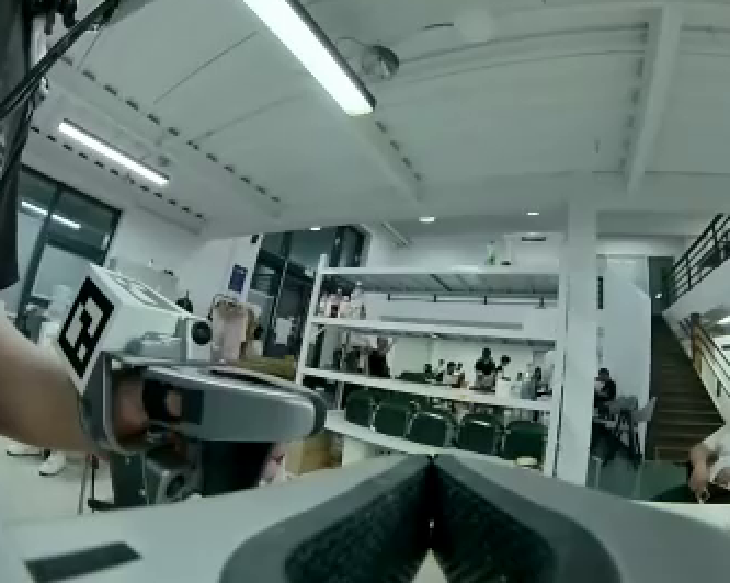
Distance of point (678, 82) from the lens in meters?
Answer:
1.18
Distance of point (663, 470) from the lens in meters?
Answer:
2.38
Distance of point (439, 435) from the lens in meters?
Answer:
2.10
